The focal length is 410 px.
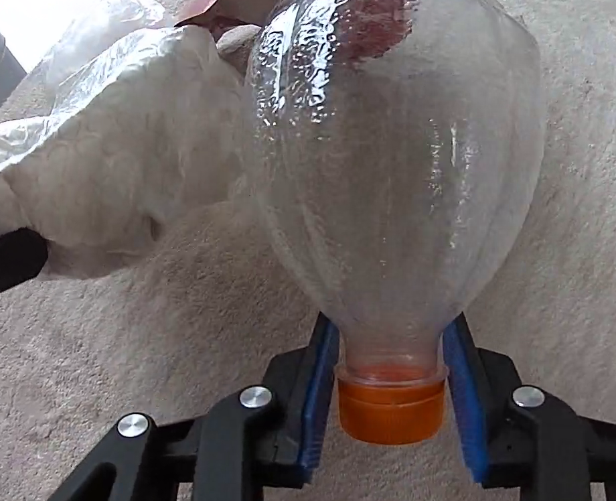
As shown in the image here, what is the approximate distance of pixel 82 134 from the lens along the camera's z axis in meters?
0.10

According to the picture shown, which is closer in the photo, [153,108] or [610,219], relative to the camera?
[153,108]

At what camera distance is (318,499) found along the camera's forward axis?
154mm

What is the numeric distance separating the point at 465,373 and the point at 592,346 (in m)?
0.11

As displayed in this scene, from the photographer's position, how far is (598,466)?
56mm

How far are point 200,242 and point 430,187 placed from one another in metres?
0.14

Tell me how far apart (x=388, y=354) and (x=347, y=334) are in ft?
0.04

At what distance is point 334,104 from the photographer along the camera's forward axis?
8.0 centimetres

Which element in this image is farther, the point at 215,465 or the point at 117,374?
the point at 117,374

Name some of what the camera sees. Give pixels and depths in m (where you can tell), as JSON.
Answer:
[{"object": "orange cap", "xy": [392, 406], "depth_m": 0.096}, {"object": "clear plastic bottle", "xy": [399, 147]}]

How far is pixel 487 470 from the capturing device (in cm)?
6.2

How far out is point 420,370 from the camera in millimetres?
97

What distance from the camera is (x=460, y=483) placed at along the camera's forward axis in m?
0.14

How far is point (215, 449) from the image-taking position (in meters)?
0.07

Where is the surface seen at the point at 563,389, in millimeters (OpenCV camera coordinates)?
(107, 64, 147)

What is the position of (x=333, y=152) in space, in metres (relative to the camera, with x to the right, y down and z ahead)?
(0.005, -0.020, 0.083)

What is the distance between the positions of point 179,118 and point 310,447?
95mm
